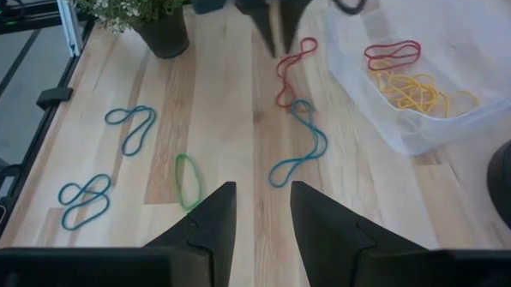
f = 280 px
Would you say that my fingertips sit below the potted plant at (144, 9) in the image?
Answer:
Yes.
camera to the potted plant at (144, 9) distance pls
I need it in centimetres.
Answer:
35.4 cm.
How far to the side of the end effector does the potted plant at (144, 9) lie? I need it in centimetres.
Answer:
Left 13.0 cm.
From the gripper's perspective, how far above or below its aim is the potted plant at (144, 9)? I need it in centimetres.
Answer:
Up 9.1 cm.
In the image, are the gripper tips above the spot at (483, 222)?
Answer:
Yes.
